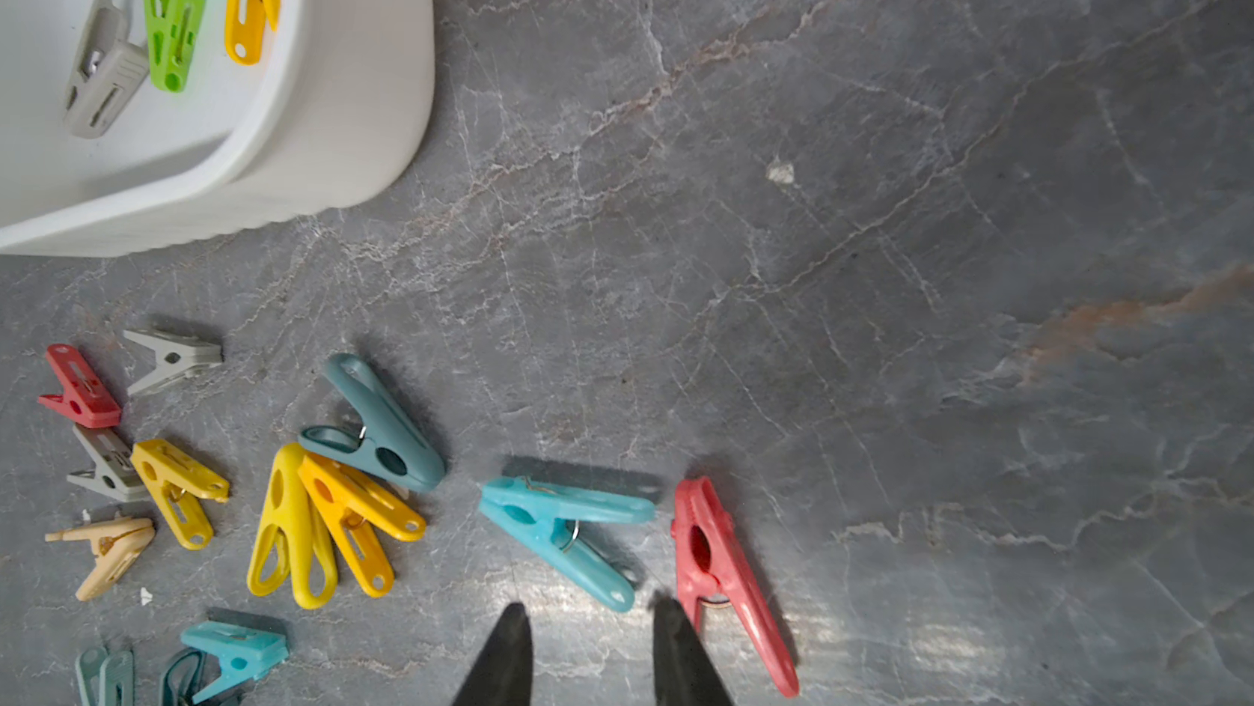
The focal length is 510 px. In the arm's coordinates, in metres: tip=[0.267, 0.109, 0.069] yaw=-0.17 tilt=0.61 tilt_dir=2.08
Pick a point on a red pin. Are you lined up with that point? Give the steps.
Red pin: pixel (732, 580)
Where the gripper would land if it went straight down: (665, 530)
Error right in the picture ≈ 0.020 m
Error up in the picture ≈ -0.007 m
Picture right, in the arm's axes = (cos(yaw), sin(yaw)) = (cos(-0.17), sin(-0.17)) = (0.986, -0.169)
Picture up, in the arm's axes = (-sin(yaw), cos(yaw)) = (0.169, 0.986)
Move = error right * picture right + error up * picture up = 0.020 * (0.986, -0.169) + (-0.007) * (0.169, 0.986) = (0.019, -0.010) m
Target = tip + move = (0.267, 0.109) + (0.019, -0.010) = (0.286, 0.099) m
Distance to move = sqrt(0.019^2 + (-0.010)^2) = 0.021 m
Lined up (within 0.02 m)? 0.021 >= 0.02, so no
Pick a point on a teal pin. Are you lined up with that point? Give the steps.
Teal pin: pixel (559, 535)
Where the gripper would land if it went straight down: (665, 530)
Error right in the picture ≈ -0.032 m
Error up in the picture ≈ -0.004 m
Picture right, in the arm's axes = (cos(yaw), sin(yaw)) = (cos(-0.17), sin(-0.17)) = (0.986, -0.169)
Picture up, in the arm's axes = (-sin(yaw), cos(yaw)) = (0.169, 0.986)
Move = error right * picture right + error up * picture up = -0.032 * (0.986, -0.169) + (-0.004) * (0.169, 0.986) = (-0.032, 0.001) m
Target = tip + move = (0.267, 0.109) + (-0.032, 0.001) = (0.235, 0.110) m
Distance to move = sqrt((-0.032)^2 + 0.001^2) = 0.032 m
Lined up (within 0.02 m)? 0.032 >= 0.02, so no
